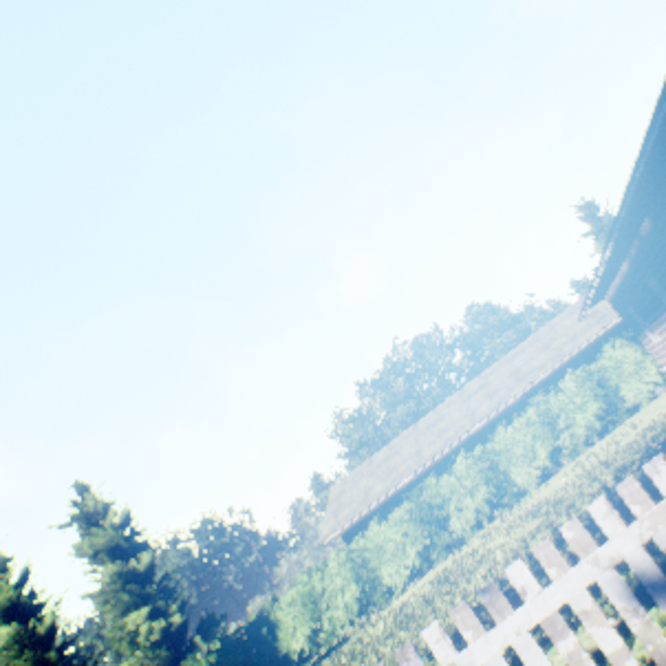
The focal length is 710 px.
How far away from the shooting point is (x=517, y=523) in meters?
20.5

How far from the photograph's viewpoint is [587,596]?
3.77 metres

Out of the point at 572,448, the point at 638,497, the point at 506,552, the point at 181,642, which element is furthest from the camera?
the point at 181,642

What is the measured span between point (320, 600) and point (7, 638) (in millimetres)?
11072

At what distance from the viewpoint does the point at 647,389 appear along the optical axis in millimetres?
26842

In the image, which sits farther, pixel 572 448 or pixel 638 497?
pixel 572 448

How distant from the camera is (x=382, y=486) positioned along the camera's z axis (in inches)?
1288

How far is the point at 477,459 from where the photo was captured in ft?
97.9

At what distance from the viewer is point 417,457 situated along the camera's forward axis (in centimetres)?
3264

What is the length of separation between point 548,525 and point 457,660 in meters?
13.0

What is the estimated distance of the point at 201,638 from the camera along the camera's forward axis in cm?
3440

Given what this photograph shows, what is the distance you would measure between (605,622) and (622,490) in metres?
0.69

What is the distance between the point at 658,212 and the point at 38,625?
2579 cm

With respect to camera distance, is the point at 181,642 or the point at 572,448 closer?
the point at 572,448

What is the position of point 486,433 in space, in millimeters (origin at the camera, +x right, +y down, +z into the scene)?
(7231, 4476, 31977)

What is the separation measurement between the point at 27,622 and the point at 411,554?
1401 cm

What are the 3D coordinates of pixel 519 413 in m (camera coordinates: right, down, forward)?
(8.70, 3.58, 31.63)

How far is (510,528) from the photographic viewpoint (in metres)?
21.5

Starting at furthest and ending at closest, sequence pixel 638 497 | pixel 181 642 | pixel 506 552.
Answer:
pixel 181 642
pixel 506 552
pixel 638 497

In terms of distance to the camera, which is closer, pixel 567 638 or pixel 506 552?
pixel 567 638

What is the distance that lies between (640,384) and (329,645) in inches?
629

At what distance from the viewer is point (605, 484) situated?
613 inches

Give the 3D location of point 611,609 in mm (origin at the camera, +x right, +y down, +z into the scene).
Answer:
(3052, 2951, 7501)
